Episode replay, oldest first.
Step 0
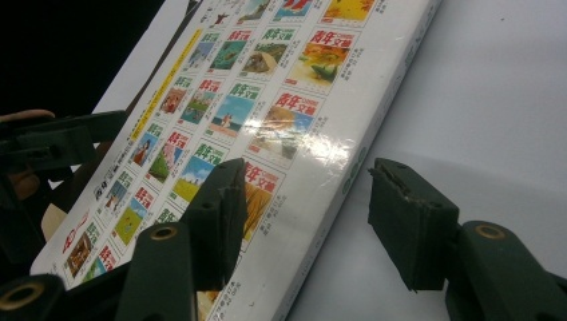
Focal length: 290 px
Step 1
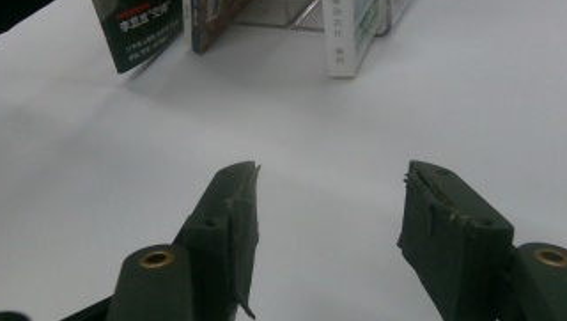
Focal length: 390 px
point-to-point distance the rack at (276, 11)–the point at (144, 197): 19.2 centimetres
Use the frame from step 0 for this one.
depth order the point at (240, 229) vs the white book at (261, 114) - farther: the white book at (261, 114)
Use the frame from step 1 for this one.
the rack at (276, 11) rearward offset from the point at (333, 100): 8.9 centimetres
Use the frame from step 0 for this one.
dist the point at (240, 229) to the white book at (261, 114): 6.9 centimetres
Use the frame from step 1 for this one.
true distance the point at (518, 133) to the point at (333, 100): 9.9 centimetres
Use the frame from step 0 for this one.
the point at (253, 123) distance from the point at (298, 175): 3.8 centimetres
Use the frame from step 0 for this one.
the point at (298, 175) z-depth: 12.3 centimetres
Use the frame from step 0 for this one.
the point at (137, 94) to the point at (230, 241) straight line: 32.0 centimetres
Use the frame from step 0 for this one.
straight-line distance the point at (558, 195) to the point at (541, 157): 1.3 centimetres
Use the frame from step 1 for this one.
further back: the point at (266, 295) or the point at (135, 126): the point at (135, 126)
